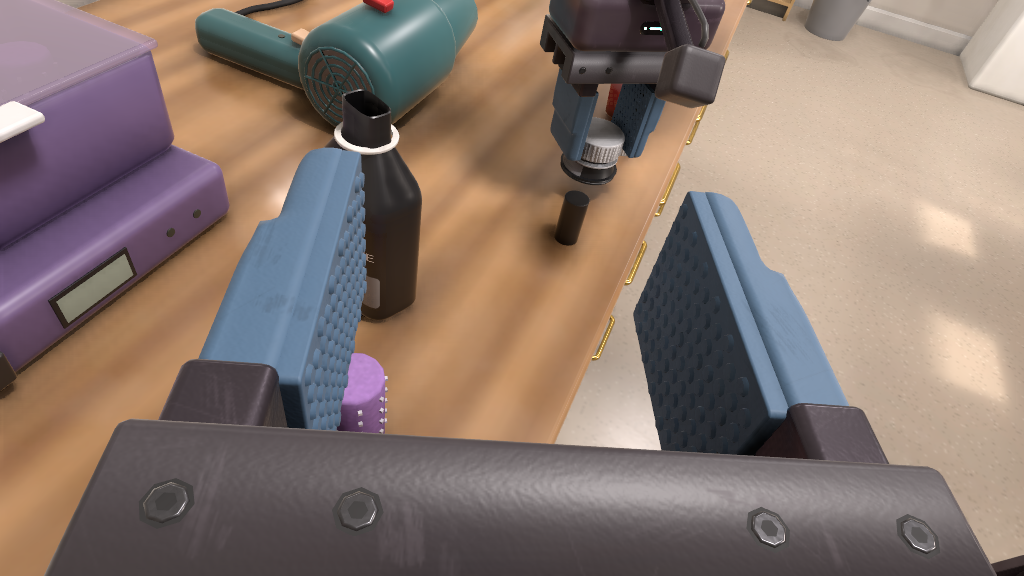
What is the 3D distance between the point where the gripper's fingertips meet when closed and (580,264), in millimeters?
287

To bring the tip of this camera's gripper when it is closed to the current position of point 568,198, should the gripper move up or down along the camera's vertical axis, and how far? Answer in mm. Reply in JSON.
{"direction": "up", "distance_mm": 49}

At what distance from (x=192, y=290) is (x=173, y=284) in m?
0.012

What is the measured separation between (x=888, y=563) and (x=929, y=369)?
1.801m

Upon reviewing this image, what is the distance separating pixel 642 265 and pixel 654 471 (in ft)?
5.301

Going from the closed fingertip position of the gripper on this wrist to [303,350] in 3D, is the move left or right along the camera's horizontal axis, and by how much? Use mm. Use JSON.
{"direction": "left", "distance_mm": 28}

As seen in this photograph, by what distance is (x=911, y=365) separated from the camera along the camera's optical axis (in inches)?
60.76

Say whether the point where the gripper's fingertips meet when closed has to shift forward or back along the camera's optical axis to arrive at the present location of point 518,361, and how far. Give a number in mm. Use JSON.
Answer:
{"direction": "forward", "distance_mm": 218}

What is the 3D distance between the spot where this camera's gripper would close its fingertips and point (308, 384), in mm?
61

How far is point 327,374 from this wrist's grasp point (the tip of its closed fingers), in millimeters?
52

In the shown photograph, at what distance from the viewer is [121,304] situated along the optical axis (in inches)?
13.13

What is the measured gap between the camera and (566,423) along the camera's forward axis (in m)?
1.267

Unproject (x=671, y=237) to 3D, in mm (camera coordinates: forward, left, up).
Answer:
(127, -33, 11)

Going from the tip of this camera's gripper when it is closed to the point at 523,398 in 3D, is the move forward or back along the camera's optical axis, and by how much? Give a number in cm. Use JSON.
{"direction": "forward", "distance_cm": 20.1}

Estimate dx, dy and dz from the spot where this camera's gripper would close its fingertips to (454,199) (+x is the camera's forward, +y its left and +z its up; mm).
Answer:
(310, 42, 54)

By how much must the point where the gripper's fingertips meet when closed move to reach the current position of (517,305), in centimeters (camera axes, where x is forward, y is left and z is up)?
(24.8, -0.3, -2.1)

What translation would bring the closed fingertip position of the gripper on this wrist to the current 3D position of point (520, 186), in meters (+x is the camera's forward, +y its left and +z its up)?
(0.333, -0.006, 0.067)

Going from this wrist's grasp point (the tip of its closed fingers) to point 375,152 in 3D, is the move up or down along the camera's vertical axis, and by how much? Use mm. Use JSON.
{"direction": "up", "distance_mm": 54}

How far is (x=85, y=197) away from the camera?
0.325 m

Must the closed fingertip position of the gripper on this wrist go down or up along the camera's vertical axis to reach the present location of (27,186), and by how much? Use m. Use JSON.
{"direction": "up", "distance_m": 0.039}
